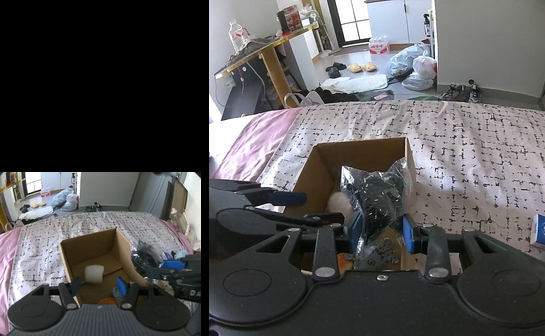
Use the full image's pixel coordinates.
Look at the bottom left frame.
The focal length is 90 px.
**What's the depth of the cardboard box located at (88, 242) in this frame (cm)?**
~24.0 cm

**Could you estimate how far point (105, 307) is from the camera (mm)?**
~57 mm

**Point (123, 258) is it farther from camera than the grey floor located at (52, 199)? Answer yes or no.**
No

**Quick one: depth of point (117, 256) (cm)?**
~28.8 cm

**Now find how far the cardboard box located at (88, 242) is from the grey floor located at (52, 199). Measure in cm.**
~157.0 cm

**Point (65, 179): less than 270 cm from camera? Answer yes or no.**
Yes

